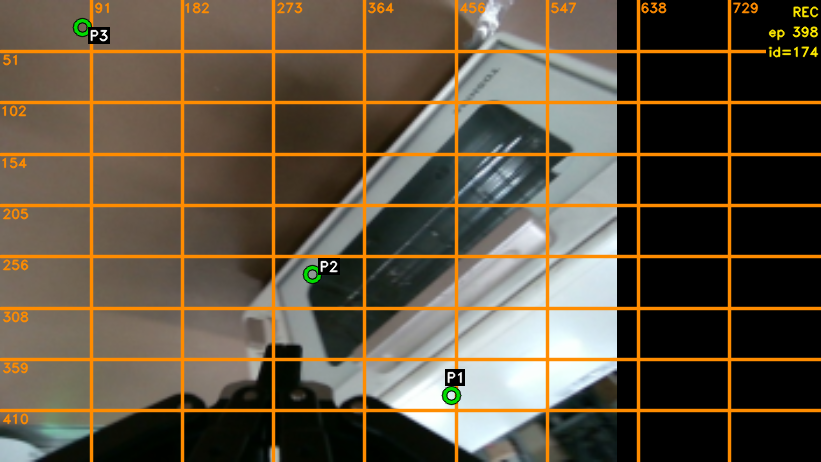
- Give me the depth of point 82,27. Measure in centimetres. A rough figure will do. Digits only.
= 24
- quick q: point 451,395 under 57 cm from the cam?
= yes
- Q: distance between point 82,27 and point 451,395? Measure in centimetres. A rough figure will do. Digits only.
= 34
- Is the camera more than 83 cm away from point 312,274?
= no
